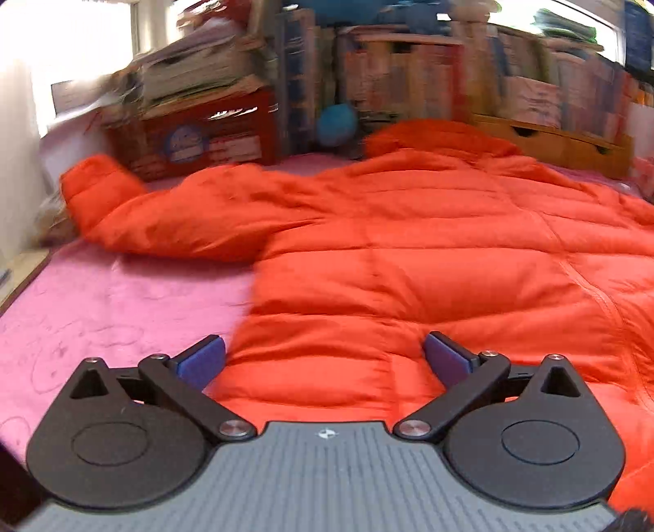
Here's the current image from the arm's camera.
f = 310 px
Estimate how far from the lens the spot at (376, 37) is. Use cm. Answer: 43.0 cm from the camera.
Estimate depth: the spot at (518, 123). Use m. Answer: Roughly 0.458 m from the viewpoint.
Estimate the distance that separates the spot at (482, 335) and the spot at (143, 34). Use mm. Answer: That's roughly 926 mm.
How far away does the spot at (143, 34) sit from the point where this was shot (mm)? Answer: Around 510 mm.
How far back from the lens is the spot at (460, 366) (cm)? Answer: Somewhere near 9.8 cm.
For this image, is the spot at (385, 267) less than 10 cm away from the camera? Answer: No.
